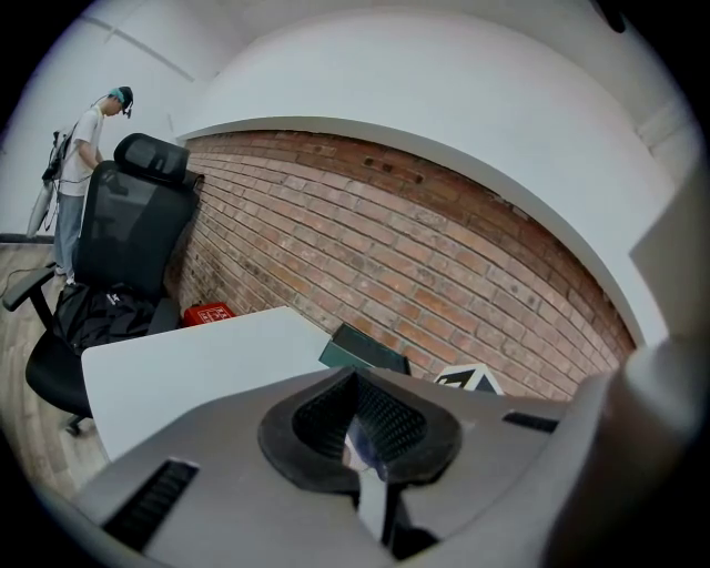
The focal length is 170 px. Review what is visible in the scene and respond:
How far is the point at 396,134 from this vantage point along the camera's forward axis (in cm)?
39.8

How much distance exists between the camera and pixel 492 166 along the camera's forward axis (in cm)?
31.3

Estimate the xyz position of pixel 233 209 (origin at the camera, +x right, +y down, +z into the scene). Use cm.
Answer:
(-63.6, -39.2, 73.0)

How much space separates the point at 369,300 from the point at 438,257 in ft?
0.853

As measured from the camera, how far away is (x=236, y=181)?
0.730 meters

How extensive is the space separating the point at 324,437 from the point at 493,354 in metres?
0.628

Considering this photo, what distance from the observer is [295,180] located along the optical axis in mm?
625

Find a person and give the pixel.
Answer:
(84, 168)

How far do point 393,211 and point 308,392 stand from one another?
561 mm

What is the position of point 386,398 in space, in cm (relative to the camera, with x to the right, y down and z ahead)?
(1.6, 5.9, 7.4)

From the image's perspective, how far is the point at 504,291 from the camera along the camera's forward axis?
0.435 meters

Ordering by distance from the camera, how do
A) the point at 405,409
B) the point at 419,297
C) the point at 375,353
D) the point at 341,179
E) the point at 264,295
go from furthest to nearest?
1. the point at 264,295
2. the point at 341,179
3. the point at 419,297
4. the point at 375,353
5. the point at 405,409

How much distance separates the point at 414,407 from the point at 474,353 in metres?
0.576

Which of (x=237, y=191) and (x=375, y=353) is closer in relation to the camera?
(x=375, y=353)

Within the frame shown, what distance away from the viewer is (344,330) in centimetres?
52.1

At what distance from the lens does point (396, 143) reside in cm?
44.2

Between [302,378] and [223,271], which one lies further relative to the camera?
[223,271]

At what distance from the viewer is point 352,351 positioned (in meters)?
0.425
